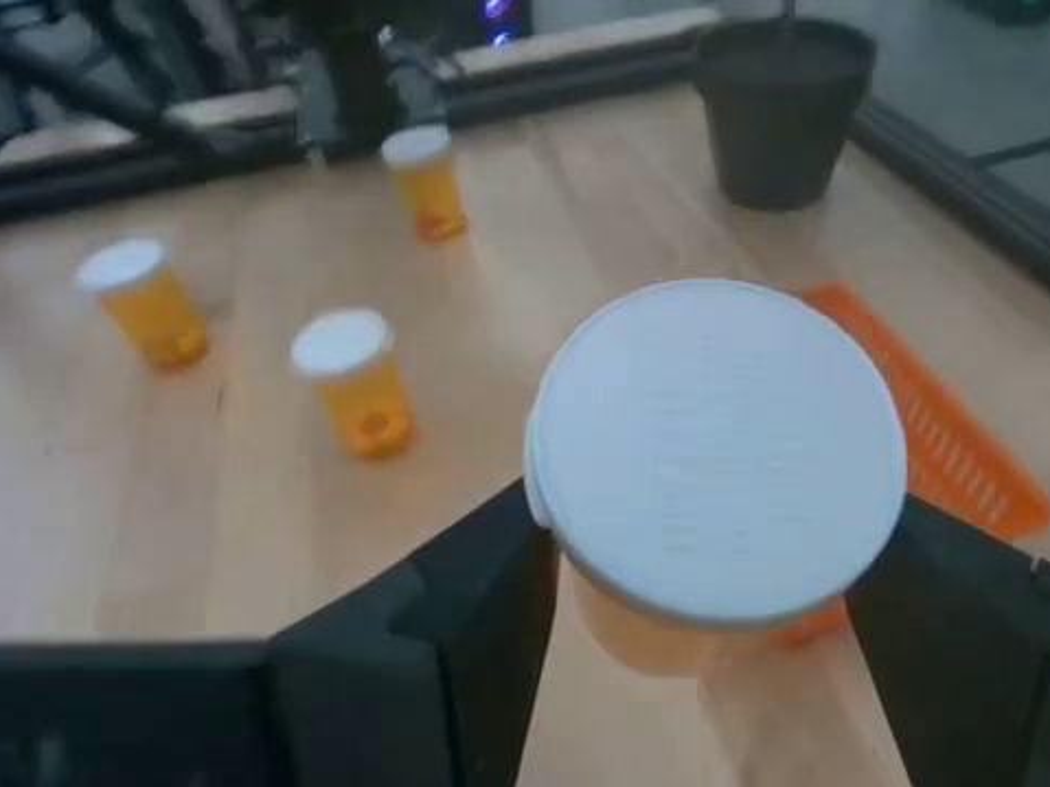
I'm curious how wide the sixth bottle near <717, 474> is. Measure in millimetres.
=> 45 mm.
Give me the range from the camera to the sixth bottle near <717, 474>. Measure in millimetres.
=> 84 mm.
